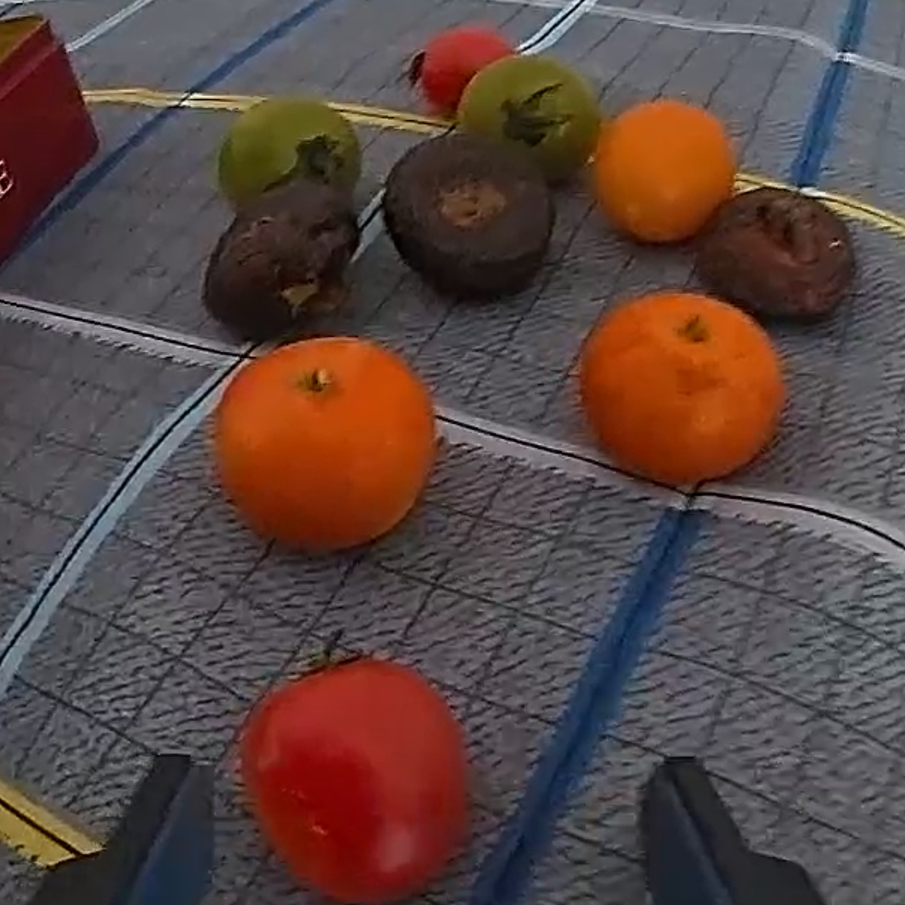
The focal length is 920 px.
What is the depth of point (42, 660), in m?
0.163
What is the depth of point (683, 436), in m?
0.154
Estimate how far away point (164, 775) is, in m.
0.105
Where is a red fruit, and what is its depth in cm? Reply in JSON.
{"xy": [442, 71], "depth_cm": 24.1}
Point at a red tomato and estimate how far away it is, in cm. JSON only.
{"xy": [351, 761], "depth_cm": 12.0}
